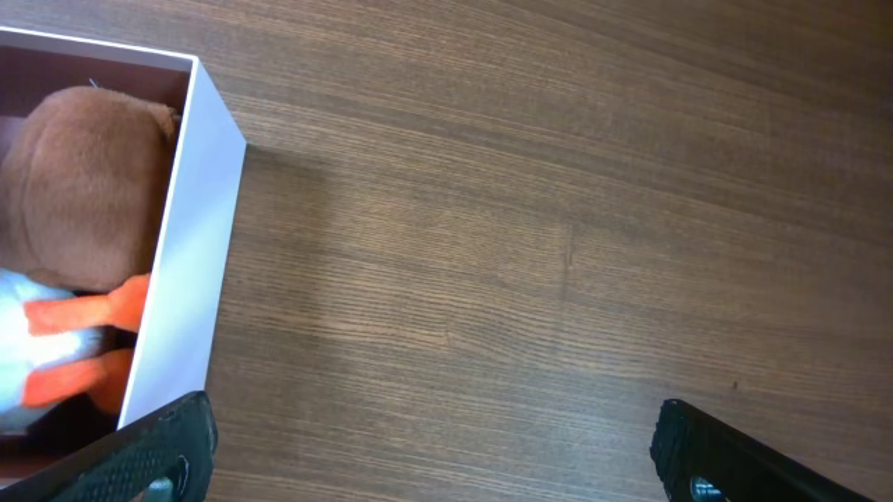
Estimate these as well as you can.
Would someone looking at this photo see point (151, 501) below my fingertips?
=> Yes.
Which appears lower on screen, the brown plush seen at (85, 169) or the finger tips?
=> In the 2D image, the finger tips appear lower than the brown plush seen at (85, 169).
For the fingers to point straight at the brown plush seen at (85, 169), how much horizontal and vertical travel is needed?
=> It needs 16.0 centimetres to the left and 2.0 centimetres up.
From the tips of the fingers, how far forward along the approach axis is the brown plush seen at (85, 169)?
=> 12.4 centimetres ahead.
